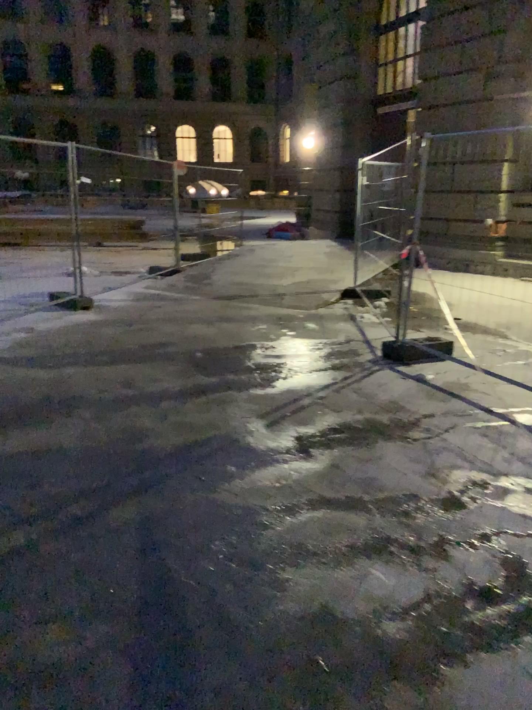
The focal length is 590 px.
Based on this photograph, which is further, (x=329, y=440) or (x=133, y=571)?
(x=329, y=440)

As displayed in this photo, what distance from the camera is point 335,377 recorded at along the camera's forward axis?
4.78 meters

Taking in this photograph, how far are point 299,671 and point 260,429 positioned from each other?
6.46 ft

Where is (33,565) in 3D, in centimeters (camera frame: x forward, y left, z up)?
(235, 92, -87)

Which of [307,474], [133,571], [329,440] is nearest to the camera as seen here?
[133,571]

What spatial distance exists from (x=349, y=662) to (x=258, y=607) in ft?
1.28

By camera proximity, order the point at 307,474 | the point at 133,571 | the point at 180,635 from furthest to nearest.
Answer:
the point at 307,474 > the point at 133,571 > the point at 180,635

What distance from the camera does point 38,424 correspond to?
3.73 meters

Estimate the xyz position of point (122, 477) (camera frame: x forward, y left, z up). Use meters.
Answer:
(3.10, 0.75, -0.68)

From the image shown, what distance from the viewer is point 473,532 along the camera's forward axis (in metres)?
2.67

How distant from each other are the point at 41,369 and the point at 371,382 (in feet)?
8.75

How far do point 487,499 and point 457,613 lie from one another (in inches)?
36.4

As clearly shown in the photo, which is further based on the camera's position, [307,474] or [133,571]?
[307,474]

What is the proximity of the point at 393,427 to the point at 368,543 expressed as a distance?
1358mm

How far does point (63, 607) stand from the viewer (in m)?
2.12

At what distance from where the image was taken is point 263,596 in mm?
2209

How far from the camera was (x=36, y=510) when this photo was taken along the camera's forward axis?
9.02 feet

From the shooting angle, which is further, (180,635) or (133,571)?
(133,571)

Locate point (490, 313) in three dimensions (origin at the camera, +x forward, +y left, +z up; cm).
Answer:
(449, -172, 26)

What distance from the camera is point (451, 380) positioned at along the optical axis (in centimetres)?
480

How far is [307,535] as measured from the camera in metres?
2.62

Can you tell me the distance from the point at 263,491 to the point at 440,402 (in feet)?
6.03

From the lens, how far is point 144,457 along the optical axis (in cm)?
333
